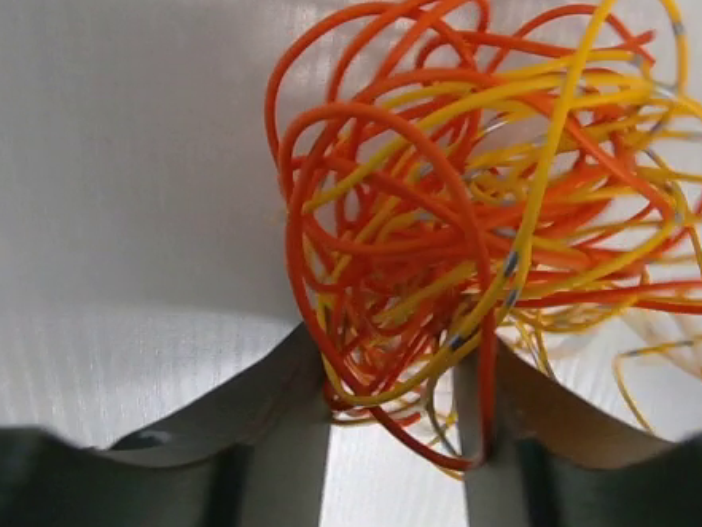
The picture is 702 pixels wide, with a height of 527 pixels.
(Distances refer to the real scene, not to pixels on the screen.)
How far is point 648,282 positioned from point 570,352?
0.036m

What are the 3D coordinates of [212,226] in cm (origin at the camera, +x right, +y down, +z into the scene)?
(-3.0, -0.7, 13.3)

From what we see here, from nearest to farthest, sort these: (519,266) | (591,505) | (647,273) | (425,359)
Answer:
(591,505) → (519,266) → (425,359) → (647,273)

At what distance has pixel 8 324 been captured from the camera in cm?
13.2

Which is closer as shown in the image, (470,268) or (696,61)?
(470,268)

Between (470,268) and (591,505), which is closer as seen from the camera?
(591,505)

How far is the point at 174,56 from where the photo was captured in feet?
0.379

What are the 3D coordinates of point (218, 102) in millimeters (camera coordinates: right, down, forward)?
(-26, -31, 121)

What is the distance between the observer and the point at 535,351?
0.165m

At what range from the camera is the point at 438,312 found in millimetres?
119

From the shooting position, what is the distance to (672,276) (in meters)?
0.169

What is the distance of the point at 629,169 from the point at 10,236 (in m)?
0.126

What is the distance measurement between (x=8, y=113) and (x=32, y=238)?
0.081 feet

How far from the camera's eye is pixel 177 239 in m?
0.132

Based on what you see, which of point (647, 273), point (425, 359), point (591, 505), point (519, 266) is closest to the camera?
point (591, 505)

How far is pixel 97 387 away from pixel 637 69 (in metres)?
0.145

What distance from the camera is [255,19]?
11.6 centimetres

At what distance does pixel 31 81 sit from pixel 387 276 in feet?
0.237

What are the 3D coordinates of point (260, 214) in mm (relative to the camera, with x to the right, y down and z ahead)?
(-20, -10, 134)

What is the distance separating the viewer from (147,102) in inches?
4.65

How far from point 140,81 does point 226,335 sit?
0.195 feet

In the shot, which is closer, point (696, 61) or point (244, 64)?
point (244, 64)

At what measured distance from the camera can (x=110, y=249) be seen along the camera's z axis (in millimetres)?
130
